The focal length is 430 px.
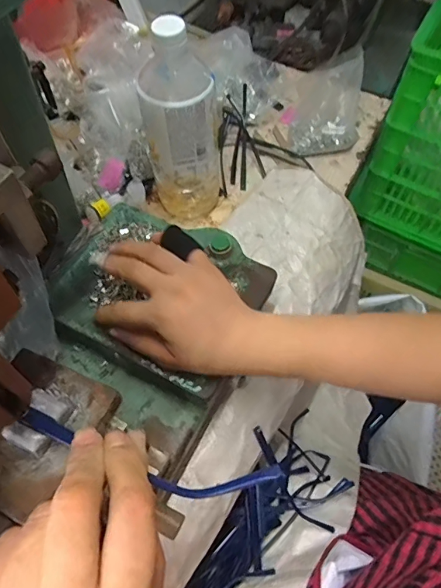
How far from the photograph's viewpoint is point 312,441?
2.038 ft

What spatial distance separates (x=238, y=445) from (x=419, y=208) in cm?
84.7

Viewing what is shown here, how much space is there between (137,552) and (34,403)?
0.342ft

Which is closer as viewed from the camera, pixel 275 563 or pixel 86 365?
pixel 86 365

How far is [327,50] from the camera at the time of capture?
39.85 inches

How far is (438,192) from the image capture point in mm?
1038

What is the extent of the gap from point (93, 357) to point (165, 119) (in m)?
0.237

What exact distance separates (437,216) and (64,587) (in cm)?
108.1

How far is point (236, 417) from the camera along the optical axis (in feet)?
1.397

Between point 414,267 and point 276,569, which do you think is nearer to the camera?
point 276,569

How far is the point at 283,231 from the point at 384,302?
26.6 cm

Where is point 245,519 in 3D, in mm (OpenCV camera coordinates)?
(27, 240, 459)

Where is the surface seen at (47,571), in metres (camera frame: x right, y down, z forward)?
(-0.063, 0.101, 0.157)

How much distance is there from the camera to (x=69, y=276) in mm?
419

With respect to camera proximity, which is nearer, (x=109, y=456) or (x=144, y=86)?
(x=109, y=456)

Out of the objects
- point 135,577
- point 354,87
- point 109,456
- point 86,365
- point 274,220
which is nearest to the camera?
point 135,577

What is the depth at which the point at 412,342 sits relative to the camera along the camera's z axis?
1.108 feet

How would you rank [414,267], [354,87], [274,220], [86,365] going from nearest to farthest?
1. [86,365]
2. [274,220]
3. [354,87]
4. [414,267]

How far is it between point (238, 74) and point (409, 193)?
0.561 metres

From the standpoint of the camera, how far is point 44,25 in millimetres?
686

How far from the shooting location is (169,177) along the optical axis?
48.8cm

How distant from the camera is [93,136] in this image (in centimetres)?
56.0

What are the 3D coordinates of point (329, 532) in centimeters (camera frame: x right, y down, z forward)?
(11.4, 25.1, 45.2)
